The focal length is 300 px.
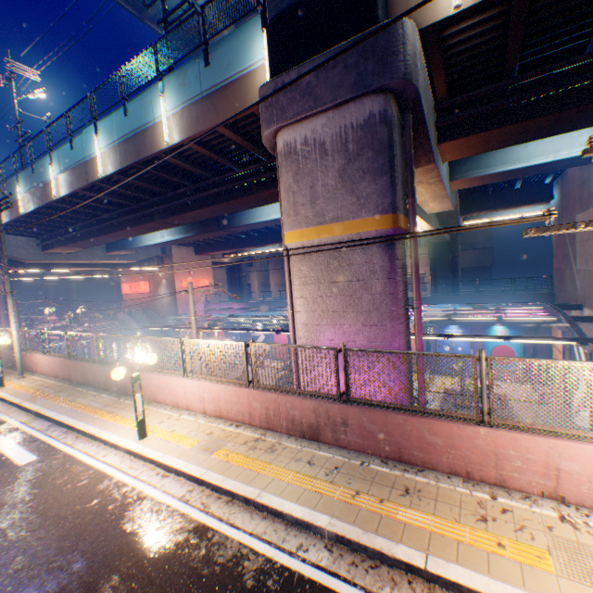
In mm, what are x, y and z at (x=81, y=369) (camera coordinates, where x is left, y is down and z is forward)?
(8986, 3034, 12367)

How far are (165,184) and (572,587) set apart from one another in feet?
62.2

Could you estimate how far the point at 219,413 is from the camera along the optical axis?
830cm

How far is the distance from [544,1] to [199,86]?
9888 mm

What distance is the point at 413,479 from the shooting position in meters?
5.34

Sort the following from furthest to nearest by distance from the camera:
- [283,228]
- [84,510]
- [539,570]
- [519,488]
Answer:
[283,228] → [84,510] → [519,488] → [539,570]

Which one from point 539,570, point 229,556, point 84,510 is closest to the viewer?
point 539,570

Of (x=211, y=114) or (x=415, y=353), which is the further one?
(x=211, y=114)

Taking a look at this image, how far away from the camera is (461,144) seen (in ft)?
33.0

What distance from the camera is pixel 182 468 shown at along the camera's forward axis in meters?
6.21

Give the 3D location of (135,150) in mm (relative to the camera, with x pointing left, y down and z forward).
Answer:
(6968, -6325, 12852)

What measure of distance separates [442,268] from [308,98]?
31.1 meters

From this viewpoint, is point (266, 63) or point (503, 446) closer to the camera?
point (503, 446)

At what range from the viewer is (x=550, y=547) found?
12.8 ft

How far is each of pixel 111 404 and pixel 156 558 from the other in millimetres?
7006

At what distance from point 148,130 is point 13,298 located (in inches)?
403

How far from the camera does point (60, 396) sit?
445 inches

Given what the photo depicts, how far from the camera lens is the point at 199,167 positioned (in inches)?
561

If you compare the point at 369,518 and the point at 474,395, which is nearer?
the point at 369,518

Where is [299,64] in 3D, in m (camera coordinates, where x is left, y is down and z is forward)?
(-0.08, -6.07, 7.76)

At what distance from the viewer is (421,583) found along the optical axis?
376 centimetres

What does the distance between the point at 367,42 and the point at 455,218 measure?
18.9 m

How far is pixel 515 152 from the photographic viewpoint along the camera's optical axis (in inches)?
520
